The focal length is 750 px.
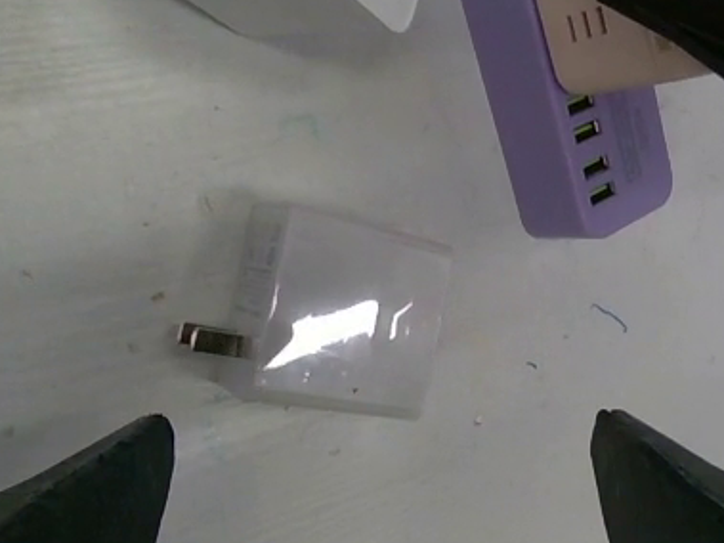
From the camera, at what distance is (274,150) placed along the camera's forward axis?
22.5cm

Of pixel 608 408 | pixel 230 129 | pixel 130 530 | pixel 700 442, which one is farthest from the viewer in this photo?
pixel 700 442

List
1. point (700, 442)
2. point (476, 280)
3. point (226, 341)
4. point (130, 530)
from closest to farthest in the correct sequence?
point (130, 530), point (226, 341), point (476, 280), point (700, 442)

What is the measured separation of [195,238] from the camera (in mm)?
215

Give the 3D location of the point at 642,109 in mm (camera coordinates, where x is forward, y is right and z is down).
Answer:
(252, 97, -56)

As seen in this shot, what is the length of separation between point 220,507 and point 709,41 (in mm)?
182

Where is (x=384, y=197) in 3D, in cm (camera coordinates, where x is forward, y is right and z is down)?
(24.3, 0.8, -2.4)

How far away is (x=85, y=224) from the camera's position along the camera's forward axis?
7.93 inches

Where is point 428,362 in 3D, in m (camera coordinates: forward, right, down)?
(0.221, 0.020, 0.027)

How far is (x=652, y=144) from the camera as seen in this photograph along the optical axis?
0.26 meters

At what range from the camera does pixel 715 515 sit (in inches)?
3.44

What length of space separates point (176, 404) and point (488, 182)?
0.421ft

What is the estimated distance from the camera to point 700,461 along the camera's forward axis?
0.11m

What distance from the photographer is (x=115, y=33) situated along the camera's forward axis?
0.20 m

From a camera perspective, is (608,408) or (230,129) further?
(608,408)

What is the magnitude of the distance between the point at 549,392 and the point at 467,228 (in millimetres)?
76

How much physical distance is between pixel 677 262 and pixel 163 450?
24.7 cm

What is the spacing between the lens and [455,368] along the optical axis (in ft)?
0.86

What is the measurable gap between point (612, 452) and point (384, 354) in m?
0.09

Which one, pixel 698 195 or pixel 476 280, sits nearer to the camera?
pixel 476 280

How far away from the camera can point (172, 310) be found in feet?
0.70

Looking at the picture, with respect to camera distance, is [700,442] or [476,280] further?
[700,442]

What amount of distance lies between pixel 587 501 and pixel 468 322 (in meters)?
0.10
